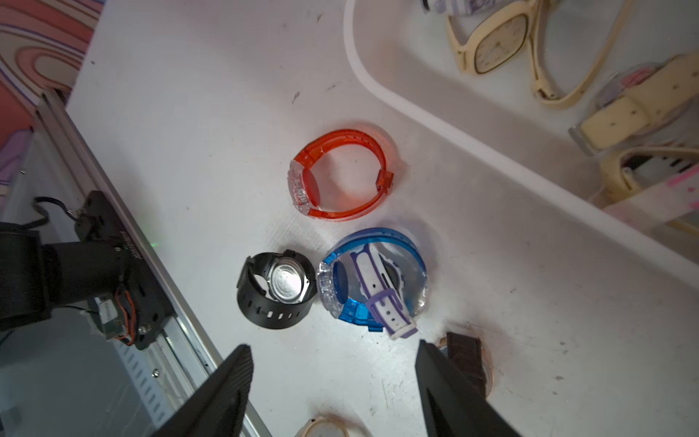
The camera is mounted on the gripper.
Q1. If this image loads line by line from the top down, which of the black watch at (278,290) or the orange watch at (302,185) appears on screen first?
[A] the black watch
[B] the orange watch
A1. [B] the orange watch

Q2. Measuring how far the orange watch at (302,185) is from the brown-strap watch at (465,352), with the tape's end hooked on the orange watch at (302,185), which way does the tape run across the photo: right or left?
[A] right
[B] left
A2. [A] right

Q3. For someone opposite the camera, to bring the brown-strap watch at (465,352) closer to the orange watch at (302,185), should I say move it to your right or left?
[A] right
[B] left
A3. [A] right

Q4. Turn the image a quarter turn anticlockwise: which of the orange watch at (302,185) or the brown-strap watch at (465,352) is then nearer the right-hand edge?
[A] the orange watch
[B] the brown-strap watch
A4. [B] the brown-strap watch

